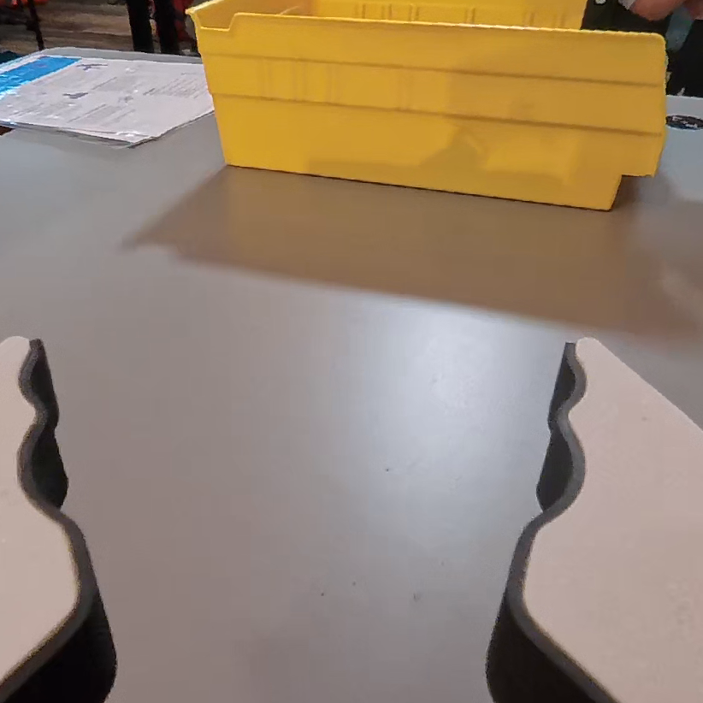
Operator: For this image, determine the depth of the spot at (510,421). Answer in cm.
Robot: 27.8 cm
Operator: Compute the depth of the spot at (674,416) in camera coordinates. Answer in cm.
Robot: 10.3 cm
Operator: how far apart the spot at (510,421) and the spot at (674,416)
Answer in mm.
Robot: 177 mm
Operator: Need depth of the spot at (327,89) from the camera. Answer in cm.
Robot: 44.0 cm
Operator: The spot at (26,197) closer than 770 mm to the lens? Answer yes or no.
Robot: Yes
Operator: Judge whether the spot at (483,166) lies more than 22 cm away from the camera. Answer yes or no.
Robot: Yes
